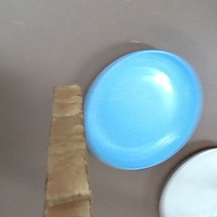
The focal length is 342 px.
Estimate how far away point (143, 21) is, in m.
0.50
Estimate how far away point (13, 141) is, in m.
0.52
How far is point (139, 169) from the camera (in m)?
0.59
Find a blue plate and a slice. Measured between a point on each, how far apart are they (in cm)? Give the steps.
Blue plate: pixel (143, 109), depth ≈ 54.9 cm
Slice: pixel (68, 211), depth ≈ 12.4 cm
Offset in the image plane ≈ 12.8 cm
Depth offset = 54.9 − 12.4 = 42.5 cm
Distance = √(offset in the image plane² + depth offset²) = √(12.8² + 42.5²) = 44.4 cm
